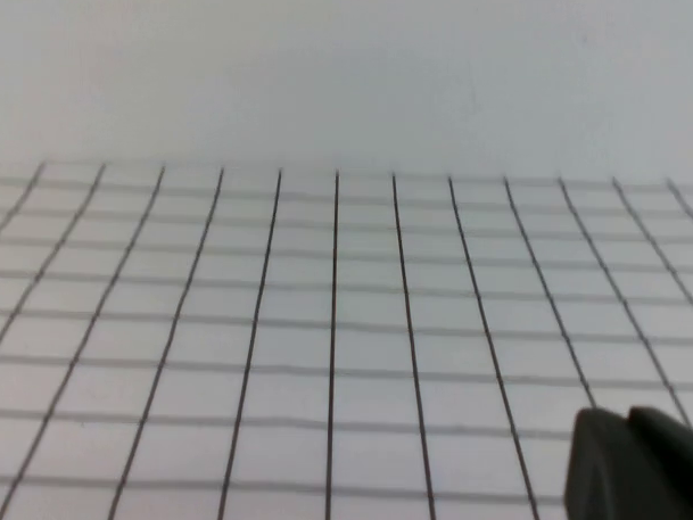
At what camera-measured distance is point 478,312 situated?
443mm

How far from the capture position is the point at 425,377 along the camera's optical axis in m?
0.39

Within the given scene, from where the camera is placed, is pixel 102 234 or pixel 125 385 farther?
pixel 102 234

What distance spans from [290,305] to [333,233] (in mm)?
90

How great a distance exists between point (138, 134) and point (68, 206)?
0.08 metres

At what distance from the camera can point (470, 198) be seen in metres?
0.56

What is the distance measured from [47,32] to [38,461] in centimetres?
31.9

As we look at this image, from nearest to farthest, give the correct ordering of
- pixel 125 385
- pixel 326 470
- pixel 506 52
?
1. pixel 326 470
2. pixel 125 385
3. pixel 506 52

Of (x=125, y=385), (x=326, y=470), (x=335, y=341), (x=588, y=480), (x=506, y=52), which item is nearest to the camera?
(x=588, y=480)

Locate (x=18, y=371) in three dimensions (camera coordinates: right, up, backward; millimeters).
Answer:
(-176, -60, -373)

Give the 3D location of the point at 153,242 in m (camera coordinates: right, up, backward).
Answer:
(-0.134, 0.012, -0.480)

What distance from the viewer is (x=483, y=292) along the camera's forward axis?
461mm

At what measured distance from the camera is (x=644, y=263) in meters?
0.51

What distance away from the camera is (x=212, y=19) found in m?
0.50

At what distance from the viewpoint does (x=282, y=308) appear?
43.1cm

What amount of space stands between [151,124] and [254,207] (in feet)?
0.35

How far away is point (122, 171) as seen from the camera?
0.56m

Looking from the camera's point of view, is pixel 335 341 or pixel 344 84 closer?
pixel 335 341

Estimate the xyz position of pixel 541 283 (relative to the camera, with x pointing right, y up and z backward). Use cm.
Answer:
(13.3, -1.6, -47.4)

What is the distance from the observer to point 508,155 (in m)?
0.58

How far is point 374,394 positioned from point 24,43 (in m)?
0.36

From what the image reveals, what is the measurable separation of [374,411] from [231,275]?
145 millimetres
